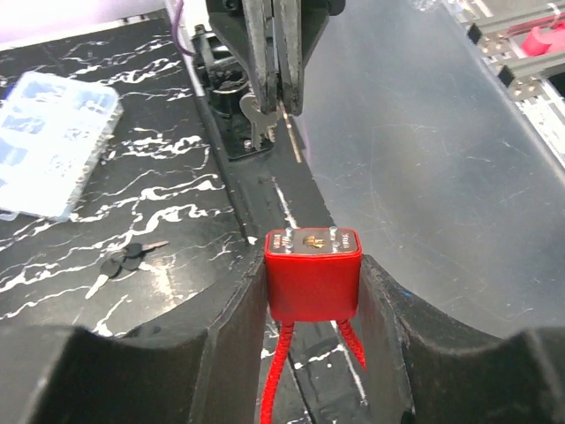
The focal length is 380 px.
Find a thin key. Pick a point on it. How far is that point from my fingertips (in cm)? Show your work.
Where the fingertips would meet: pixel (311, 261), depth ≈ 14.9 cm
Thin key: pixel (110, 268), depth ≈ 47.6 cm
Forward = object depth - fingertip depth = 47.6 - 14.9 = 32.7 cm
Right of the fingertips ≈ -25.8 cm
Down from the fingertips ≈ 4.9 cm
Straight-line distance = √(forward² + right² + down²) = √(32.7² + (-25.8)² + 4.9²) = 41.9 cm
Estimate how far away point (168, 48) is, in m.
0.64
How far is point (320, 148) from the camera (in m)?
0.58
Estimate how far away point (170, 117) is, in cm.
57.9
